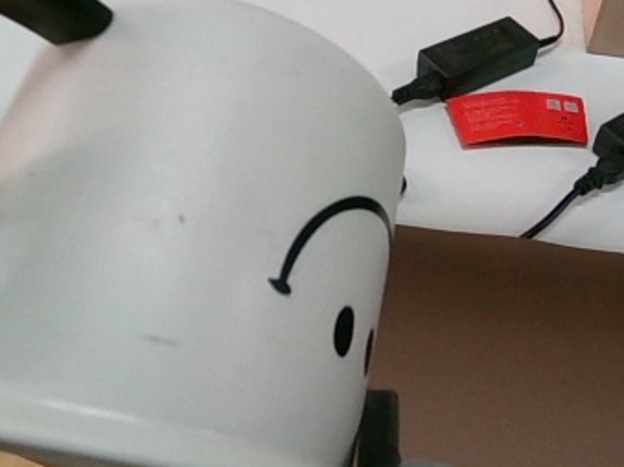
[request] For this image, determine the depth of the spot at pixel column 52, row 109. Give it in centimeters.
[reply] 11.8 centimeters
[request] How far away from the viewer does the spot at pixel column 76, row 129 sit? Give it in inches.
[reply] 4.5 inches
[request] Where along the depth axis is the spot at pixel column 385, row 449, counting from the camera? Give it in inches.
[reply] 5.5 inches
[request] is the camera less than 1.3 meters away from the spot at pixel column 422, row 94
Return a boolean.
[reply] true
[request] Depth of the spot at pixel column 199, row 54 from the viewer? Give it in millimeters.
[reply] 122 millimeters
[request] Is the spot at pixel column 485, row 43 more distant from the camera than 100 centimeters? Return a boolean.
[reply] false
